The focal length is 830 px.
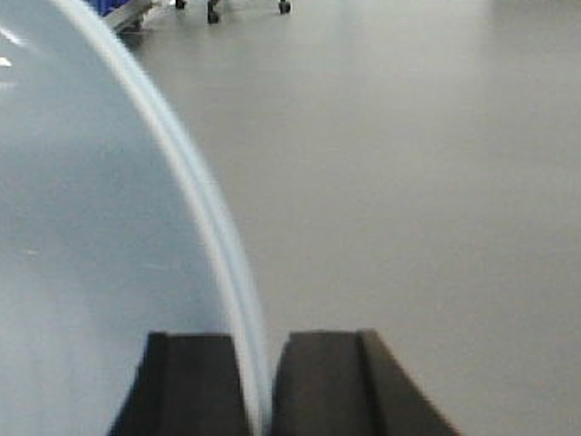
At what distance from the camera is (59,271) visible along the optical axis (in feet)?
0.489

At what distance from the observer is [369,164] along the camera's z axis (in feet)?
8.041

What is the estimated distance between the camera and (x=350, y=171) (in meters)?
2.413

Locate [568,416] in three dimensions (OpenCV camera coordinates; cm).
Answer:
(48.2, 34.4, 151.1)

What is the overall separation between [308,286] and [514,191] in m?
0.689

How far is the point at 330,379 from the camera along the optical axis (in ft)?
0.339

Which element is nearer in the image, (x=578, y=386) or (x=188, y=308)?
(x=188, y=308)

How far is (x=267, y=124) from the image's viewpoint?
2.764 m

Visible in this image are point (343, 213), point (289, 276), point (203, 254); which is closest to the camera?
point (203, 254)

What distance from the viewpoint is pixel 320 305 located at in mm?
1842

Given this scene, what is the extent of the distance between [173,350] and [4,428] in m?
0.063

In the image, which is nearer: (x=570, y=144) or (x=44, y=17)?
(x=44, y=17)

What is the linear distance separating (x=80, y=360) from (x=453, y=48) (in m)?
3.325

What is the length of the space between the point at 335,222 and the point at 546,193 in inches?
22.26

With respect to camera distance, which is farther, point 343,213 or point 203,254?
point 343,213

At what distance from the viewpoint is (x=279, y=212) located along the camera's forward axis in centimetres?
222.8

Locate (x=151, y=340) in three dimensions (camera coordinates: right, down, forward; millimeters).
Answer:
(-19, 16, 112)

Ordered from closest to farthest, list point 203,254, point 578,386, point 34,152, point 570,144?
point 203,254 < point 34,152 < point 578,386 < point 570,144

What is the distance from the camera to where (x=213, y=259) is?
121 millimetres

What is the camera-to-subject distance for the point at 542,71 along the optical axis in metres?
3.017

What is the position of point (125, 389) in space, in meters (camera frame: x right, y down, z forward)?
(-0.028, 0.029, 0.142)

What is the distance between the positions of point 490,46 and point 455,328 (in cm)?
185.0

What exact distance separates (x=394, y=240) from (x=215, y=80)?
1363mm
